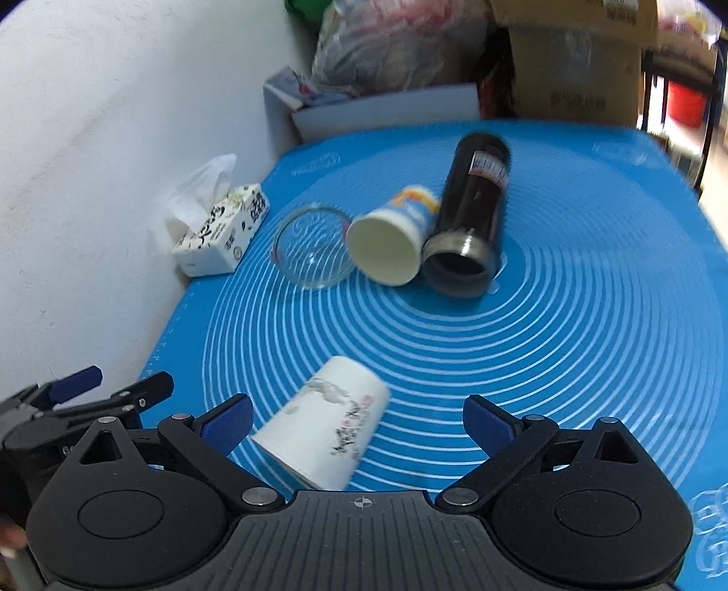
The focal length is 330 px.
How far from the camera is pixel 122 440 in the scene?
0.068 meters

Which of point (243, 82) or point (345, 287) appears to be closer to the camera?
point (345, 287)

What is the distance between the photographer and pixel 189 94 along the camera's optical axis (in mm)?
390

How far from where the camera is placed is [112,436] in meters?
0.070

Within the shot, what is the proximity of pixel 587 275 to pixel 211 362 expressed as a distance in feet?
1.248

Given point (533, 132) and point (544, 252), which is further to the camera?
point (533, 132)

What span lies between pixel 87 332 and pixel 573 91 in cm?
82.0

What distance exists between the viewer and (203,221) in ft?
1.323

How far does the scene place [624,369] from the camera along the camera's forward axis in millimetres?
201

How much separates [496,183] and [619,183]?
20.8 cm

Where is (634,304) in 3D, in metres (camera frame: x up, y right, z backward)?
(0.013, 0.237, -0.226)

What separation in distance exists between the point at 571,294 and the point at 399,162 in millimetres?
319

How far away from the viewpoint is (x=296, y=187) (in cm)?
50.5

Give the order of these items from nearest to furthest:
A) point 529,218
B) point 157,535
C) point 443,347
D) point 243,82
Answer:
point 157,535, point 443,347, point 529,218, point 243,82

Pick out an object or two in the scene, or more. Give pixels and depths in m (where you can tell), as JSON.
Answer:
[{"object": "blue-and-white paper cup", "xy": [391, 246], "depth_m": 0.282}, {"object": "blue mat", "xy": [569, 341], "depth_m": 0.232}, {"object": "glass jar", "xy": [314, 248]}, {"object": "black flask", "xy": [469, 227], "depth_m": 0.250}]

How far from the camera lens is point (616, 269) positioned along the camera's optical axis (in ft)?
0.828

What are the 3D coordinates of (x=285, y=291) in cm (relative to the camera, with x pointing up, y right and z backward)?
(3.0, -8.2, -36.2)

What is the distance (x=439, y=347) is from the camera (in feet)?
0.876
